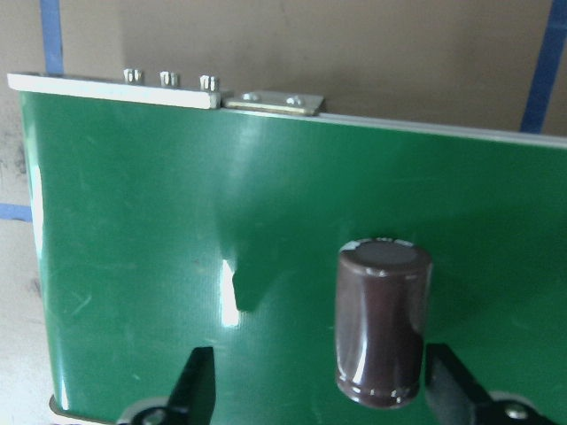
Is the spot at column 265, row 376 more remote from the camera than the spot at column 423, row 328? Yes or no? Yes
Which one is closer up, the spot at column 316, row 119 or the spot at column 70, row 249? The spot at column 316, row 119
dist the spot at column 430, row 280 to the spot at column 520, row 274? 3.8 cm
